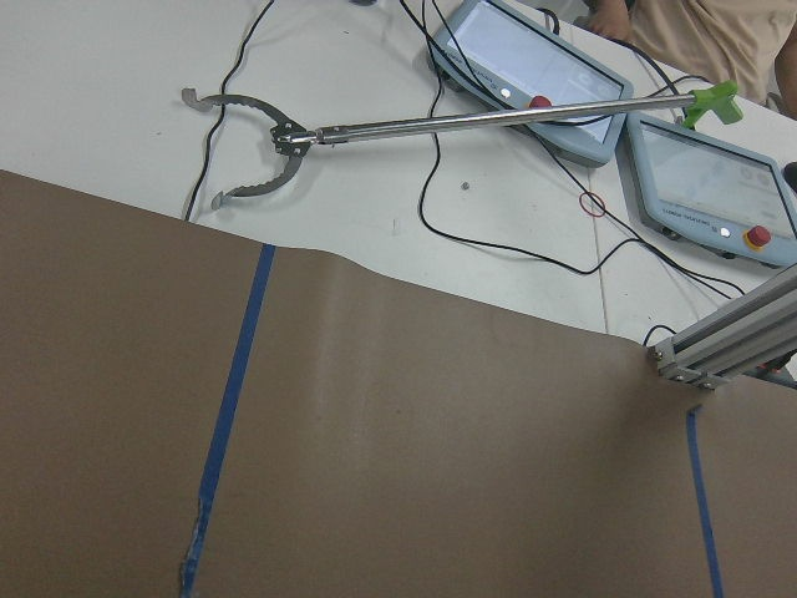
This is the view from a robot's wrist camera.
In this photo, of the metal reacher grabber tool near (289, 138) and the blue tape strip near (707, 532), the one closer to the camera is the blue tape strip.
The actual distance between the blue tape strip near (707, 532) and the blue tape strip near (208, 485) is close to 39.7 cm.
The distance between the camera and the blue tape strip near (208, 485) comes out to 36.2 cm.
